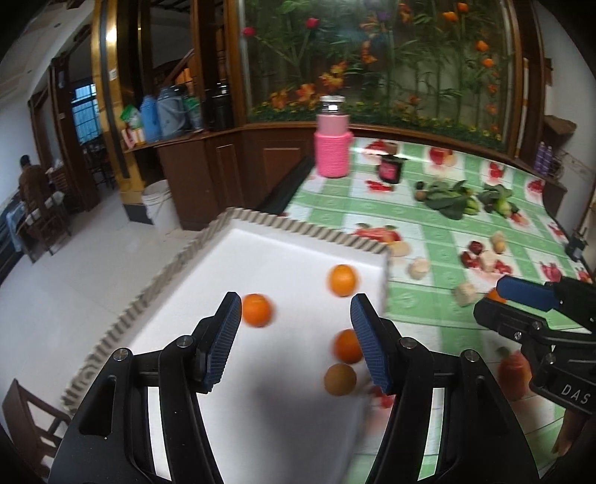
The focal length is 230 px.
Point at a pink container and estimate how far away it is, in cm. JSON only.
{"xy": [332, 150], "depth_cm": 46.3}
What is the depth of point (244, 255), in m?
0.291
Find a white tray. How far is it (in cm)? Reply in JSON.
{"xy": [274, 426], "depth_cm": 13.7}
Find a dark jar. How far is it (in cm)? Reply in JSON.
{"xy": [390, 168], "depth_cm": 46.3}
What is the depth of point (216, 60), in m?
1.120
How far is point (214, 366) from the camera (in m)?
0.069
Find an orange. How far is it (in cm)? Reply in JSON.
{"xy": [342, 279], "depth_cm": 23.1}
